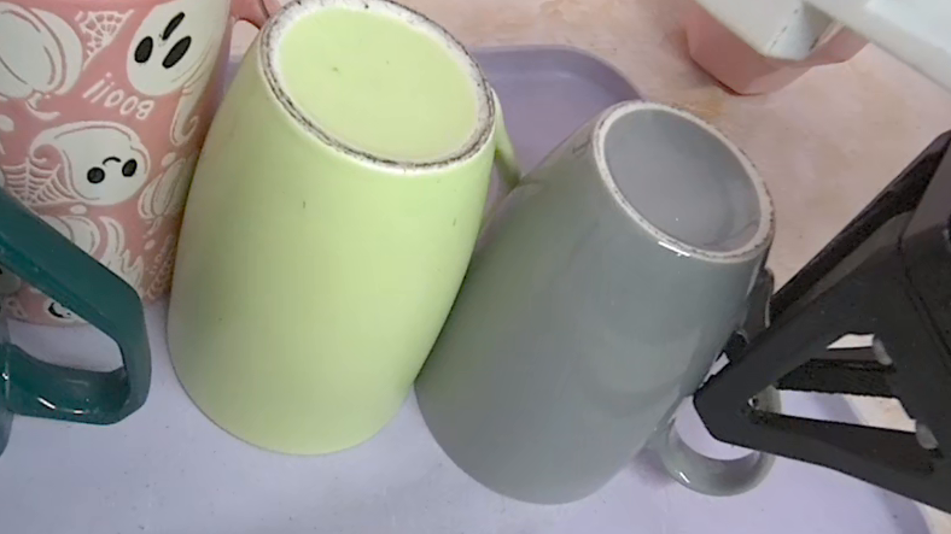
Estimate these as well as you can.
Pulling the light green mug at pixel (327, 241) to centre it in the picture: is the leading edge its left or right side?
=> right
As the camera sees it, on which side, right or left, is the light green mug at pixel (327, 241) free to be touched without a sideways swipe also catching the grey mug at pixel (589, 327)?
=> left
